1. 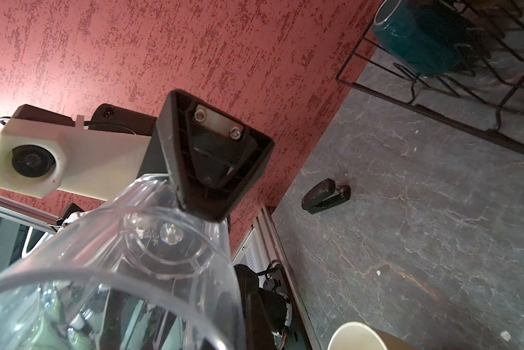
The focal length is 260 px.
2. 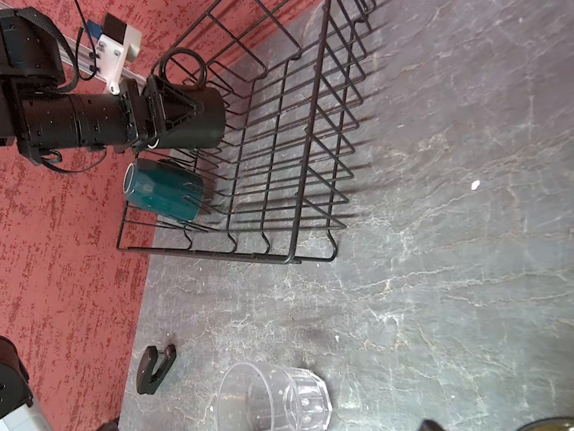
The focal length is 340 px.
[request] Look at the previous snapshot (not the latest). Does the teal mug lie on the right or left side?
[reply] Right.
